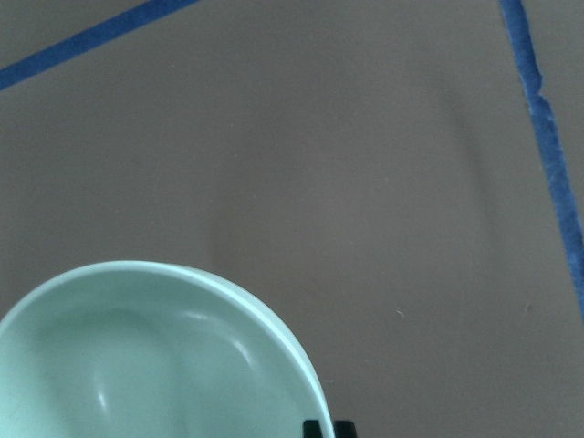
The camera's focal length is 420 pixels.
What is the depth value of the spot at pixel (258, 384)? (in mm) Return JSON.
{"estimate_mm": 193}
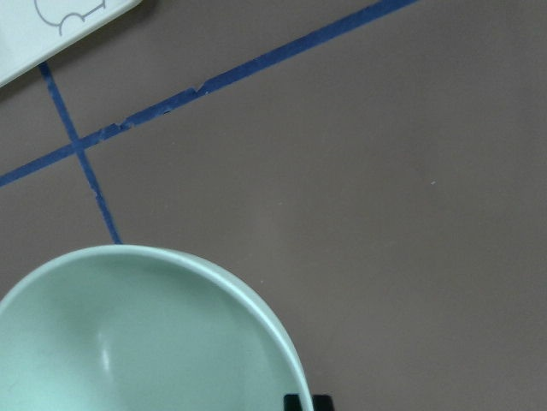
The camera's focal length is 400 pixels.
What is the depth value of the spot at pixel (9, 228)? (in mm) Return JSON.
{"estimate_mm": 402}
